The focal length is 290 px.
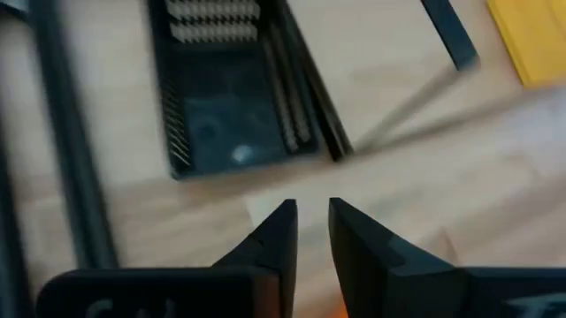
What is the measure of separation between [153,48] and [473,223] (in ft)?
1.160

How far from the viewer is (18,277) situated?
0.643ft

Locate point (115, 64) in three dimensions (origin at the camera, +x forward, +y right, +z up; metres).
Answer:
(0.255, -0.153, 0.088)

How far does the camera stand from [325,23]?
0.273 meters

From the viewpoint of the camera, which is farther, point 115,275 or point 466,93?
point 466,93

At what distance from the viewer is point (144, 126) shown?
248 mm

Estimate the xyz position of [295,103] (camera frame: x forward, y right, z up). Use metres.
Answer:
(0.256, 0.009, 0.052)

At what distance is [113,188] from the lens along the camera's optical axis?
0.753 ft

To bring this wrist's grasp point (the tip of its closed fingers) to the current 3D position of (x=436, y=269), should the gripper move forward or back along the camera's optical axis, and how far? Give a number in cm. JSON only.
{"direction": "back", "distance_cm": 5.4}

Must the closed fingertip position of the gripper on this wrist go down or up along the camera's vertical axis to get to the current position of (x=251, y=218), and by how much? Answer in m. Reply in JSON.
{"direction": "down", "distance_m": 0.030}

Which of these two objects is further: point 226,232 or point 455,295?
point 226,232

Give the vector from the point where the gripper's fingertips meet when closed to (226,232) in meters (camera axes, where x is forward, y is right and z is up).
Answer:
(0.133, -0.060, -0.041)

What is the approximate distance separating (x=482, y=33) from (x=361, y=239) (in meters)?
0.377

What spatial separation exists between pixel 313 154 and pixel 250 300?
0.218 m

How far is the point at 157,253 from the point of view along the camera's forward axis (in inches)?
8.87

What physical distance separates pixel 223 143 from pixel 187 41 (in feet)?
0.348

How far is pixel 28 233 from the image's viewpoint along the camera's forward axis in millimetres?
207

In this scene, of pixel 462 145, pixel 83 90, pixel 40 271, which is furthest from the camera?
pixel 462 145

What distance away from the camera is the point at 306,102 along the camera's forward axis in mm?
249

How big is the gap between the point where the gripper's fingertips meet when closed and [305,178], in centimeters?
16.2

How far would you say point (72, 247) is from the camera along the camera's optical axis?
21.0 cm

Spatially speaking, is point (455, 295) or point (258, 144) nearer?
point (455, 295)

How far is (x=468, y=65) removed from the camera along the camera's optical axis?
4.27 inches

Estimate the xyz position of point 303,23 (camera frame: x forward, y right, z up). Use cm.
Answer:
(26.7, 1.7, 13.0)

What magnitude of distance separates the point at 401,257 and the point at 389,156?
255 millimetres

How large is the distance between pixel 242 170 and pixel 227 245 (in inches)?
2.57

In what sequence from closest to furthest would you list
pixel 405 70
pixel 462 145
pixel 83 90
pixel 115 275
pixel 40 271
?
pixel 115 275
pixel 40 271
pixel 83 90
pixel 405 70
pixel 462 145
